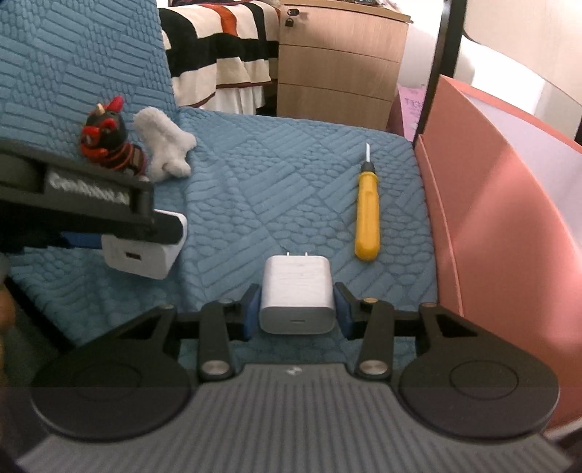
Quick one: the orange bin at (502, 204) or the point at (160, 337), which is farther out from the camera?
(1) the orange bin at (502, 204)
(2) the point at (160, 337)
(1) the orange bin at (502, 204)
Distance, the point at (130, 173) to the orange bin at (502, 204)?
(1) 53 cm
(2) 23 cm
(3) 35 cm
(3) 35 cm
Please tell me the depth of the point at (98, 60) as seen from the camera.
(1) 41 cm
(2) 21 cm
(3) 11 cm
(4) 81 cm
(2) 21 cm
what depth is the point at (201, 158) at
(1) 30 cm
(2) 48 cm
(1) 30 cm
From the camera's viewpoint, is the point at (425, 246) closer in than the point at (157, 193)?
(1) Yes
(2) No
(1) Yes
